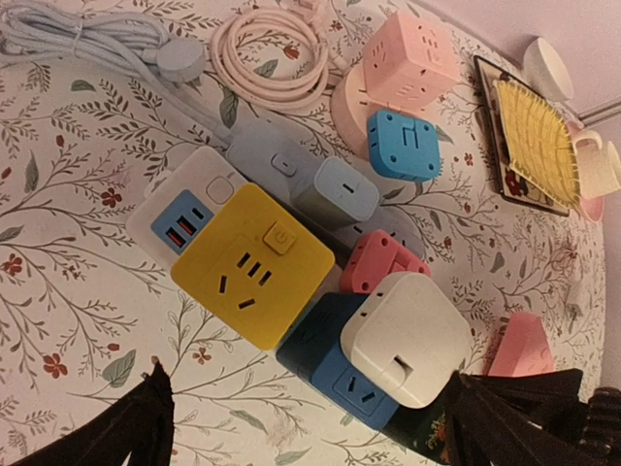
Query: For the blue cube seen at <325, 361> and the pink cube seen at <412, 58>, which is farther from the gripper's fingertips?
Result: The pink cube
Query: Which of the two, the yellow cube seen at <254, 262> or the light blue plug, is farther from the gripper's fingertips right now?
Result: The light blue plug
